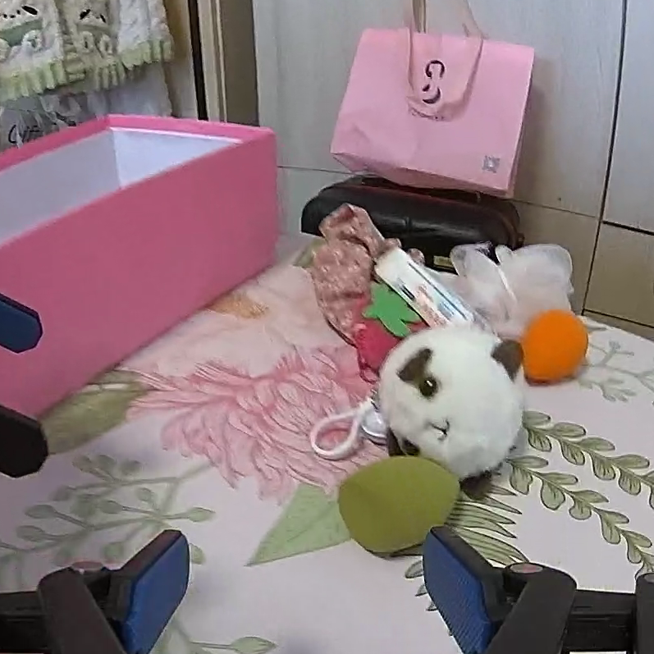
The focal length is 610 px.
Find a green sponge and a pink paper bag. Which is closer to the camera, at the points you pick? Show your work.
Green sponge: at (396, 497), depth ≈ 25.2 cm
Pink paper bag: at (433, 112), depth ≈ 90.7 cm
Compare the depths: 25.2 < 90.7
Closer: green sponge
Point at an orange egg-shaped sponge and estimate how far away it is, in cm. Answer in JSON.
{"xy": [556, 338], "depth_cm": 35.3}
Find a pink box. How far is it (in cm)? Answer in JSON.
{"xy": [118, 223], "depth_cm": 34.4}
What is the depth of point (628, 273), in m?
1.034
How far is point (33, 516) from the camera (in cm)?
28.6
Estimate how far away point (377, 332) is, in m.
0.360
